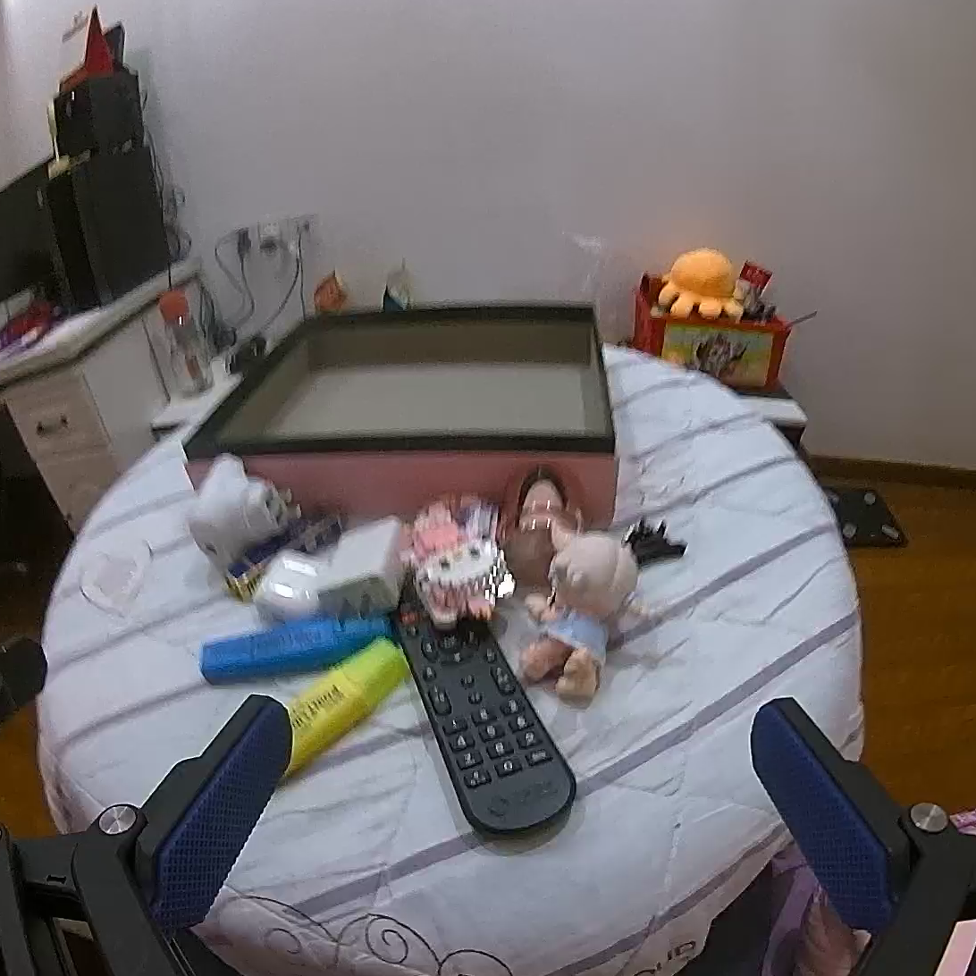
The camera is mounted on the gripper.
- If the black remote at (510, 775) should be pushed away from the yellow highlighter at (347, 694), do the fingers go on its left or right side in the camera image?
= left
- In the camera image, which way does the gripper travel when it goes straight from the black remote at (510, 775) over to the yellow highlighter at (347, 694): left or right?
= left
